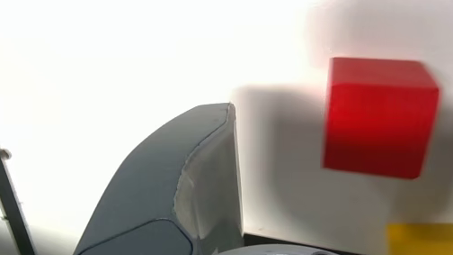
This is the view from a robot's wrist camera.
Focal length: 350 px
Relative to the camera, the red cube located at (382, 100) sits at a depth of 134mm.
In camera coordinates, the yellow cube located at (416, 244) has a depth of 189mm.
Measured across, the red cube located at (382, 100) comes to 40mm.
